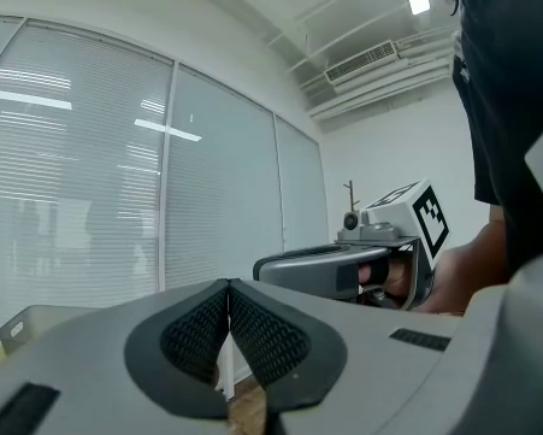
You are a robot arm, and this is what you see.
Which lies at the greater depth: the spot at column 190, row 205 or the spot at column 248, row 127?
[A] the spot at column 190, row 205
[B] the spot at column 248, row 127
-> B
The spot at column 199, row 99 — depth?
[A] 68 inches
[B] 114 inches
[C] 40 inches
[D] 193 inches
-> C
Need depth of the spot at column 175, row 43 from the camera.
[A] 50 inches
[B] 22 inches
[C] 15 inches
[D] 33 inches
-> D
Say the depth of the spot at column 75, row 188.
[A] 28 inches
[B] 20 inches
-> B
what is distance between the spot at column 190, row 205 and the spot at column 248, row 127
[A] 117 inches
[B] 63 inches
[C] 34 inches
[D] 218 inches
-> C
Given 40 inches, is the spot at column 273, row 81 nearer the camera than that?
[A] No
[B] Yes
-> A
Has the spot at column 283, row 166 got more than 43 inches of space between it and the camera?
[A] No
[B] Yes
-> B
